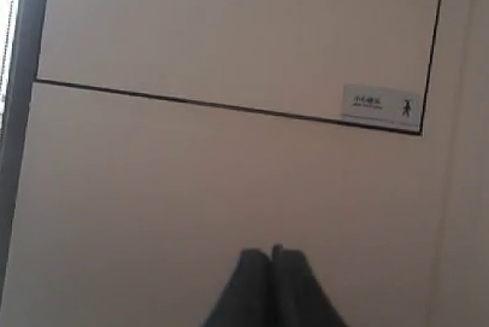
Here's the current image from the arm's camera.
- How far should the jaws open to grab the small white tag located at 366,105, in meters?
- I'd estimate 0.066 meters.
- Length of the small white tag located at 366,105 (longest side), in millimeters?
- That's around 137 millimeters.
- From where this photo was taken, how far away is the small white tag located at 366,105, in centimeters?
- 104.7 centimeters.
